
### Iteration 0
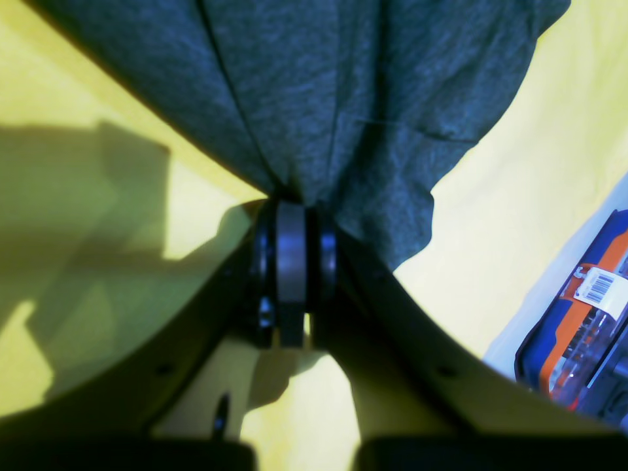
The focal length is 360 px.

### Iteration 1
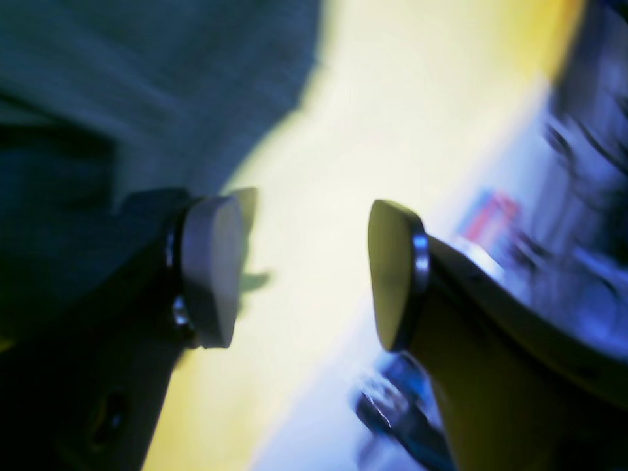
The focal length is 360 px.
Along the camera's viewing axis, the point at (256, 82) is 7 in out.
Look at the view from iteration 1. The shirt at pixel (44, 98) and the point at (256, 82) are 3 in apart.
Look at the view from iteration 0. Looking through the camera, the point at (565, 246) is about 12 in away.
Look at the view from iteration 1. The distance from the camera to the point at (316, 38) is 7 in.
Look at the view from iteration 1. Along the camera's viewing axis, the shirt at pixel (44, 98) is 5 in out.
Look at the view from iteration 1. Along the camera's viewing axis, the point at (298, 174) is 8 in out.
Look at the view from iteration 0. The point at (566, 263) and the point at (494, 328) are 5 in apart.
